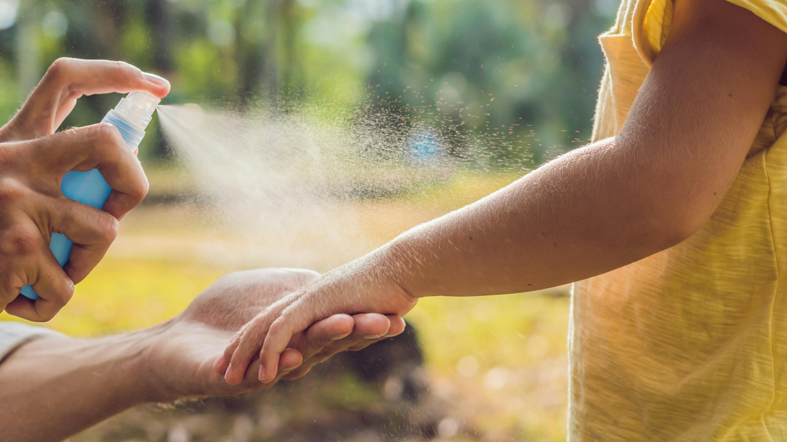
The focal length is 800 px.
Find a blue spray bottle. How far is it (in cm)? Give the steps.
Position in the image: (91, 179)
Edge pixels: (26, 296), (146, 91)
Size in the image = √((146 - 26)² + (296 - 91)²) = 238 px
Real size ≈ 13.0 cm
Distance = focal length · real size / size in the image = 800 · 13.0 / 238 = 43.7 cm
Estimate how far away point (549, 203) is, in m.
0.389
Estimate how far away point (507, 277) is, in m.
0.412
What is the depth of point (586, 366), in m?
0.513
